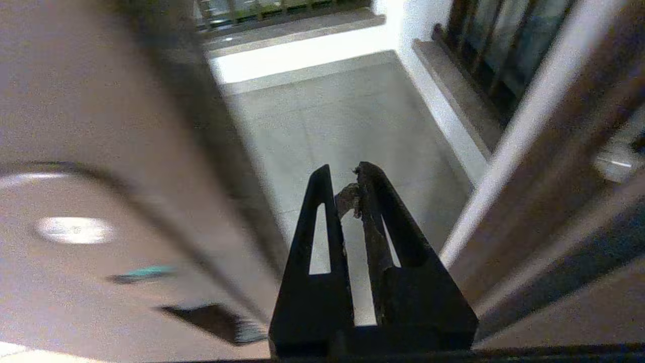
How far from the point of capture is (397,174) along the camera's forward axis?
1.511 m

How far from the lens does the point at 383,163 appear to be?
150.9cm

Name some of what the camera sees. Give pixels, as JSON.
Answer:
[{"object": "barred window", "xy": [503, 40]}, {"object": "balcony floor", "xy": [322, 116]}, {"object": "door jamb", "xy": [509, 166]}]
